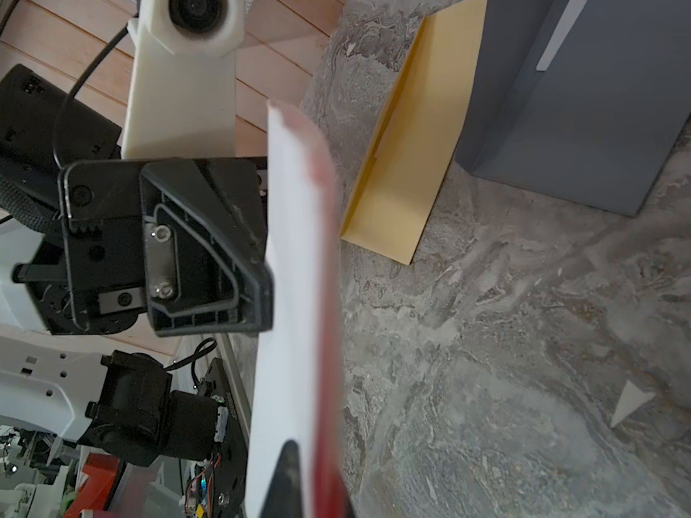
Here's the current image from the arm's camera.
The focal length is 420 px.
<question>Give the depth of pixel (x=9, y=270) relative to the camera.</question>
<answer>24.5cm</answer>
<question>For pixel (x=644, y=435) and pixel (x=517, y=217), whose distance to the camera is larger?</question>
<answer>Pixel (x=517, y=217)</answer>
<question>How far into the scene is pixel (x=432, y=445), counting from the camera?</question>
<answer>25.6cm</answer>
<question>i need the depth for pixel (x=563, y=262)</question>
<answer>22.4cm</answer>
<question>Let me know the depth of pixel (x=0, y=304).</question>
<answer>26.0cm</answer>
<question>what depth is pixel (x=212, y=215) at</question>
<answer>13.4cm</answer>
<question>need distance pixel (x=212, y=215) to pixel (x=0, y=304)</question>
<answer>22.6cm</answer>
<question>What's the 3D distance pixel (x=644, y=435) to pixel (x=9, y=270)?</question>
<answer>33.6cm</answer>
